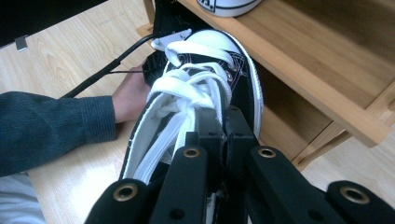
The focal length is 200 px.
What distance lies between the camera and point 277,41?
211 mm

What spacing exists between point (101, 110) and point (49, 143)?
8.7cm

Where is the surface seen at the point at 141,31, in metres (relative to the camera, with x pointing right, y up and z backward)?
(-0.135, 0.192, -0.489)

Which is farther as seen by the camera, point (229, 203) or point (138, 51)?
point (138, 51)

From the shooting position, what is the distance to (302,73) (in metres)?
0.185

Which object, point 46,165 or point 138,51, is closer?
point 46,165

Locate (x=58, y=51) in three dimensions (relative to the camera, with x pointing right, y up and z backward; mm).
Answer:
(-333, 145, -481)

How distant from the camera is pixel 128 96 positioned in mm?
329

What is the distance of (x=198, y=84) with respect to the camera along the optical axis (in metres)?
0.130

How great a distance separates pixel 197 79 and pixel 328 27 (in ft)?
0.606

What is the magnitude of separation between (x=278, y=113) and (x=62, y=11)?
2.226ft

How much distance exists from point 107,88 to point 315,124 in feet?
1.346

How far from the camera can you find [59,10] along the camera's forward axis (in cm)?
60.9

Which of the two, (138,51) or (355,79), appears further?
(138,51)

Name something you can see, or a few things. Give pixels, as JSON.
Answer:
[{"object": "sneaker", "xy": [210, 70]}]

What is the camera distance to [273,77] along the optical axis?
41.3cm

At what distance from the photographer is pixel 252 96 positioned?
0.449 feet

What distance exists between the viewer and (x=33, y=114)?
27.9 centimetres
